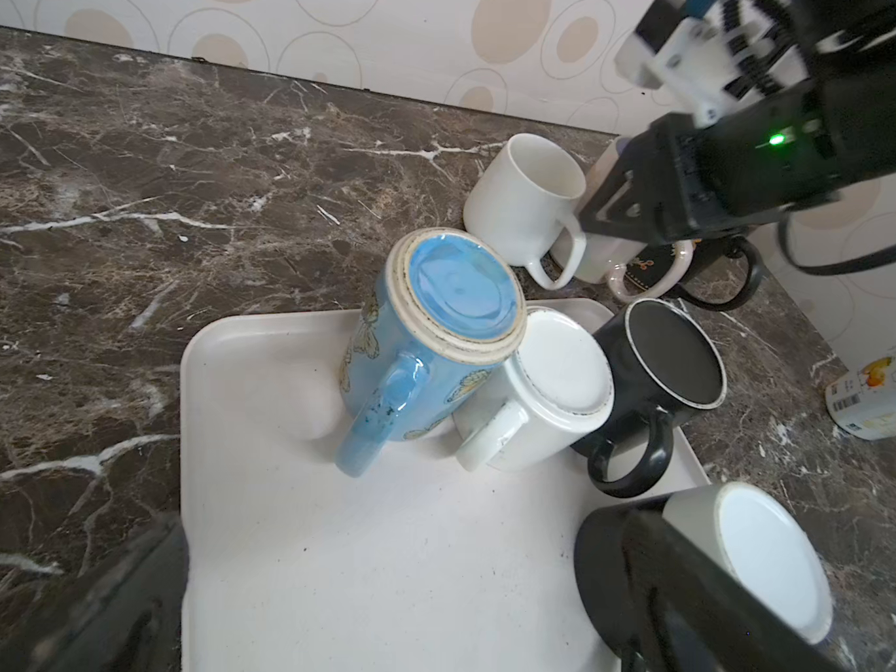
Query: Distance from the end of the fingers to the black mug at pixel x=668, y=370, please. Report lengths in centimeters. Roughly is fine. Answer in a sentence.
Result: The distance from the fingertips to the black mug at pixel x=668, y=370 is 25 cm.
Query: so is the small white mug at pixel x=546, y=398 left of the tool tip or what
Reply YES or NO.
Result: NO.
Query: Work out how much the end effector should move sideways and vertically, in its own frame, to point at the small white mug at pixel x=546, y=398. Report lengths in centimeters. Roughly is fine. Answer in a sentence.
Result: The gripper should go 8 cm to the right and 8 cm down.
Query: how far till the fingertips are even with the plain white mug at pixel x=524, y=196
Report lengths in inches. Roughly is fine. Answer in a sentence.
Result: The axial distance from the jaws to the plain white mug at pixel x=524, y=196 is 12 in.
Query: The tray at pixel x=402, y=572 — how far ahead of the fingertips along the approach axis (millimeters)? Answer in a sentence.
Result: Counting only the direction the gripper points, the tray at pixel x=402, y=572 is ahead of the jaw tips by 98 mm.
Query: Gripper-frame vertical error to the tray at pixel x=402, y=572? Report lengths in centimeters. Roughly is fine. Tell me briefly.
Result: It's 16 cm down.
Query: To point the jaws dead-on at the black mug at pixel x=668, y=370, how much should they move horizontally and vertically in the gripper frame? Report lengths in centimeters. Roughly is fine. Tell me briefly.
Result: Shift 17 cm to the right and 8 cm down.
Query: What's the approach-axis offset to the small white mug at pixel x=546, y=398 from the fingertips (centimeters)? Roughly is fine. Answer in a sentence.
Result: To be level with the small white mug at pixel x=546, y=398, the gripper must still advance 14 cm.
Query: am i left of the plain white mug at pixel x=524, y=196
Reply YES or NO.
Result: YES.
